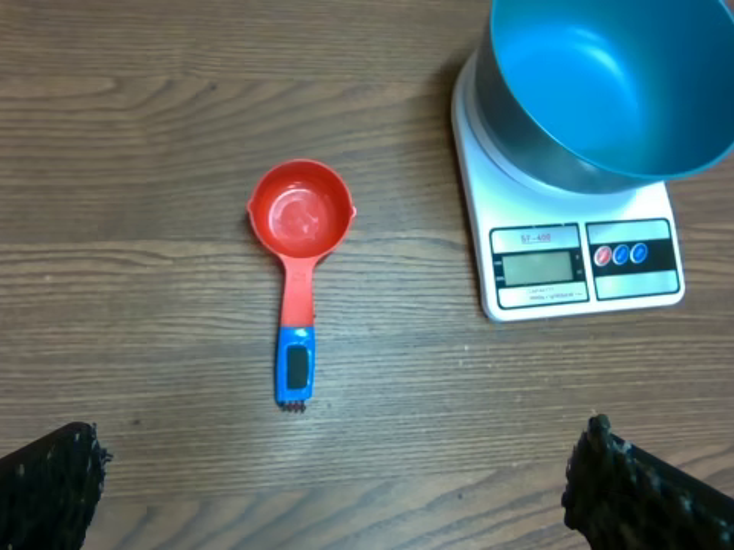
more distant: the scoop located at (x=298, y=287) or the spot at (x=733, y=272) = spot at (x=733, y=272)
measured distance the scoop located at (x=298, y=287) to the spot at (x=620, y=511) (cm) = 24
measured depth of the spot at (x=620, y=511) (cm) = 8
the spot at (x=97, y=367) vs the spot at (x=639, y=55) farther = spot at (x=639, y=55)
the spot at (x=441, y=38) depth from viewpoint (cm) = 40
